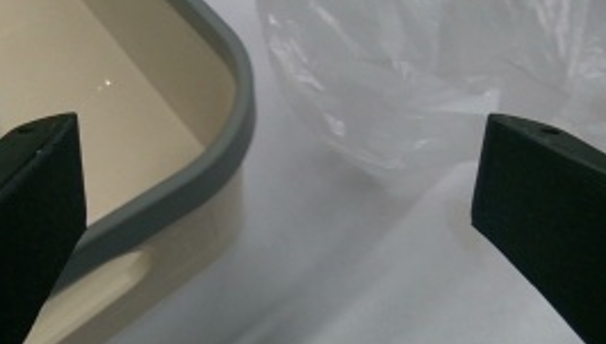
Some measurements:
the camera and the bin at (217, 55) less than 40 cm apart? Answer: Yes.
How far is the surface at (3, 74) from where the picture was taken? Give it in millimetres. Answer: 241 mm.
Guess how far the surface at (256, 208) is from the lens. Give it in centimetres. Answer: 21.6 cm.
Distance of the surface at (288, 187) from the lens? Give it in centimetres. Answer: 22.0 cm.
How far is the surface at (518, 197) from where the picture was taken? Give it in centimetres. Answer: 9.6 cm.
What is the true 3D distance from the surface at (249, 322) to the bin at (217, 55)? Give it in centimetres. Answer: 10.5 cm.
